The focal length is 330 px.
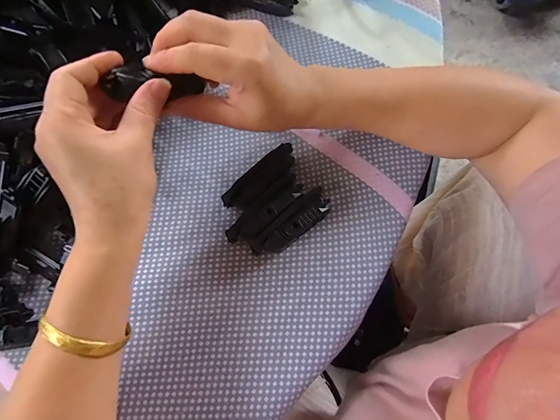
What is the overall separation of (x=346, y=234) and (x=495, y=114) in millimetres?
164

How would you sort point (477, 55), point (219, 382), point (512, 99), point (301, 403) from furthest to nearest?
point (477, 55) → point (301, 403) → point (512, 99) → point (219, 382)

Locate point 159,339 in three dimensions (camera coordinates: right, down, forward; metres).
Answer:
(-0.098, 0.105, 0.265)

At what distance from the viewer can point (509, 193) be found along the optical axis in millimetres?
306

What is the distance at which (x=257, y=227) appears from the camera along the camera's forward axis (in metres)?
0.276

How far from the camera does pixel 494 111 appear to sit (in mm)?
295

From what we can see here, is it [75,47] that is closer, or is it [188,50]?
[188,50]

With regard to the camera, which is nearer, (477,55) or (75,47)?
(75,47)

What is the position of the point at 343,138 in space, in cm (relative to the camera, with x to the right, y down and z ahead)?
(6.0, -6.9, 32.3)

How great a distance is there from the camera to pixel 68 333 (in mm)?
185

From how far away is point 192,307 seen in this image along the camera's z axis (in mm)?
274

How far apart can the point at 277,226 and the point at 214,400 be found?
0.468ft

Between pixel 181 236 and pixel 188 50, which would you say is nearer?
pixel 188 50

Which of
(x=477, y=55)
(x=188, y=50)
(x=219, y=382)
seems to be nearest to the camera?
(x=188, y=50)

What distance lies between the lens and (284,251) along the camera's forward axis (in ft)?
0.950

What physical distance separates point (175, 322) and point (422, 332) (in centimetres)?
37.9

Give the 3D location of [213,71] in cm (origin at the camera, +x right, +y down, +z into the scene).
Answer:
(-4.3, -9.0, 21.4)

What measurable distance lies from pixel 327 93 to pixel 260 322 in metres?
0.189

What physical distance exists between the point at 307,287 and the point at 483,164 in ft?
0.662

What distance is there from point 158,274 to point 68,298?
0.093 metres

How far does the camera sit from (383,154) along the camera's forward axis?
320mm

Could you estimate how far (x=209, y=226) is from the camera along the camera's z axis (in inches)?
11.55

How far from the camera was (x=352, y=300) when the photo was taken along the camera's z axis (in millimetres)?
279
